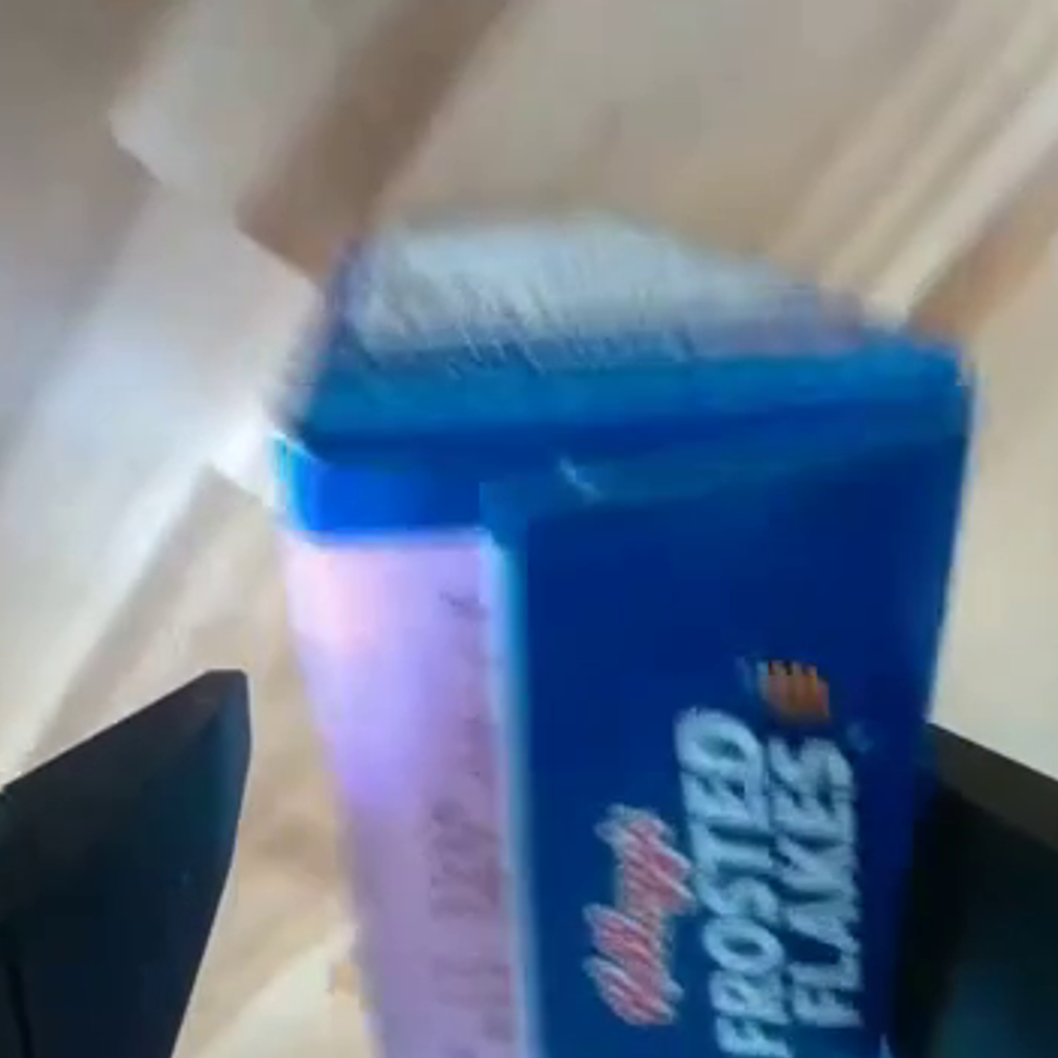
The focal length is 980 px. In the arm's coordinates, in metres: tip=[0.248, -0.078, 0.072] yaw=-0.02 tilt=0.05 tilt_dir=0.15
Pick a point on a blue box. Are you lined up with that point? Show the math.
Blue box: pixel (643, 664)
Going straight down, the gripper lands at: (528, 723)
Offset right in the image ≈ 0.001 m
Offset up in the image ≈ 0.027 m
Image right, in the arm's axes = (cos(yaw), sin(yaw)) = (cos(-0.02), sin(-0.02)) = (1.000, -0.020)
Image up, in the arm's axes = (-sin(yaw), cos(yaw)) = (0.020, 1.000)
Move = offset right × image right + offset up × image up = 0.001 × (1.000, -0.020) + 0.027 × (0.020, 1.000) = (0.002, 0.027) m
Goal = tip + move = (0.248, -0.078) + (0.002, 0.027) = (0.250, -0.051) m
Distance to move = √(0.002² + 0.027²) = 0.027 m
Lined up (within 0.02 m)? 0.027 ≥ 0.02, so no
